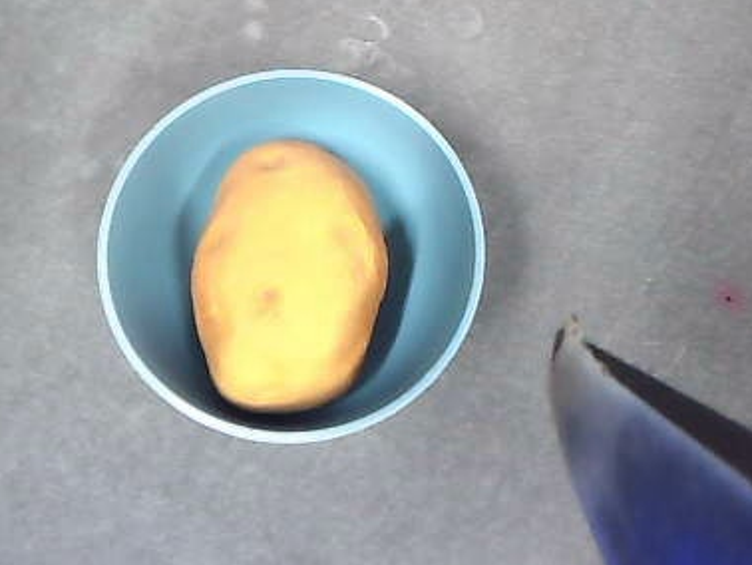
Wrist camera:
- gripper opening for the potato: 2.4 in
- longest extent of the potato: 3.4 in
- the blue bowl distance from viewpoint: 12.3 in
